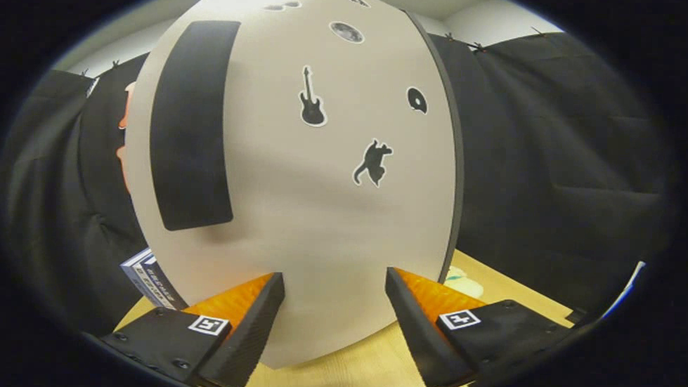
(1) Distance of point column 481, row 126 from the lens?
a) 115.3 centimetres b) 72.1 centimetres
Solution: b
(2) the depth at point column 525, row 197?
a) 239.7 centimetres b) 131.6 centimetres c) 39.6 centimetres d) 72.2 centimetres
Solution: d
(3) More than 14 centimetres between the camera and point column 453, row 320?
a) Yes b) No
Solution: b
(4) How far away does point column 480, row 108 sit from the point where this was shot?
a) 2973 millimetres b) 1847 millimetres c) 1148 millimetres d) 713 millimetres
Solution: d
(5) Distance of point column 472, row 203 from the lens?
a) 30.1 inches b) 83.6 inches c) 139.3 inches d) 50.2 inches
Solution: a
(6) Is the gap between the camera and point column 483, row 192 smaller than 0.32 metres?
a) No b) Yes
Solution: a
